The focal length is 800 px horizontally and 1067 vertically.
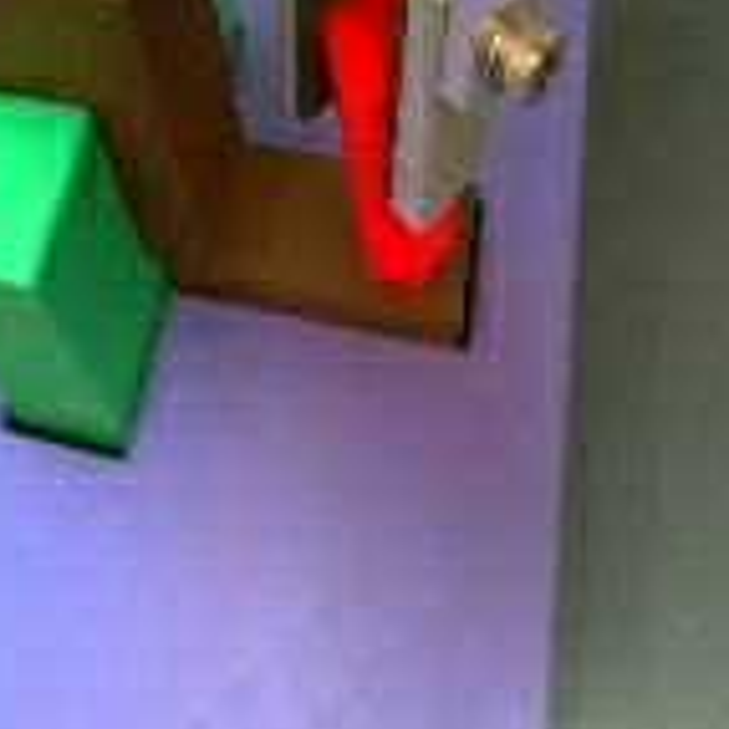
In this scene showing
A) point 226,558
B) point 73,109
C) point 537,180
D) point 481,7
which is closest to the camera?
point 481,7

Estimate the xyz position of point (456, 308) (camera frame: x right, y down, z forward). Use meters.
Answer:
(0.021, -0.010, 0.185)

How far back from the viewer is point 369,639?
17.0 centimetres

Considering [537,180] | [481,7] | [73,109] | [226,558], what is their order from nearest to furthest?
[481,7], [73,109], [226,558], [537,180]

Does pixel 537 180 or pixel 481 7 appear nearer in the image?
pixel 481 7

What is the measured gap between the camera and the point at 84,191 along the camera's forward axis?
0.15 meters

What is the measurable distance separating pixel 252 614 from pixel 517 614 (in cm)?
5.6

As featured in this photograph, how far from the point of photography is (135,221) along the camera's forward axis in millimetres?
180

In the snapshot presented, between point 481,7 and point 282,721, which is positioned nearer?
point 481,7

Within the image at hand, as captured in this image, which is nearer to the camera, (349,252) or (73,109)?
(73,109)

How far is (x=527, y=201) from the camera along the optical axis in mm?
204

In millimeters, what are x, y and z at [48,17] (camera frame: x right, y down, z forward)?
(-56, -46, 136)

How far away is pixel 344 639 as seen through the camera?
6.71 inches

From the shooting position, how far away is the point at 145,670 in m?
0.17

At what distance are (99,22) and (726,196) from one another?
0.696 ft

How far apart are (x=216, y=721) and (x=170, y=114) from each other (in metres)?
0.09

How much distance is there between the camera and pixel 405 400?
18.8 centimetres

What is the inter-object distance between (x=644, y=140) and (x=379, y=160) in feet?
0.54

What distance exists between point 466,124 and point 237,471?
8.6 cm

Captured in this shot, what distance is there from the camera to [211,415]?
0.618 ft

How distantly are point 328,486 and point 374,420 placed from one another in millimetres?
16

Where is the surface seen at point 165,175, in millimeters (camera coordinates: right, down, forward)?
(-42, -30, 165)

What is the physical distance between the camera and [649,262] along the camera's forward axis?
25.9 cm
